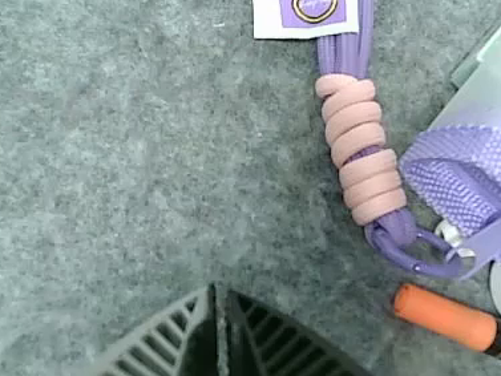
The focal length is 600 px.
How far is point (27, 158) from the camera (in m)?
0.150
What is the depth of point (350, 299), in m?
0.160
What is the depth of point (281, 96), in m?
0.169
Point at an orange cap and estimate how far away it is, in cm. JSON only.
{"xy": [451, 319], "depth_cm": 15.6}
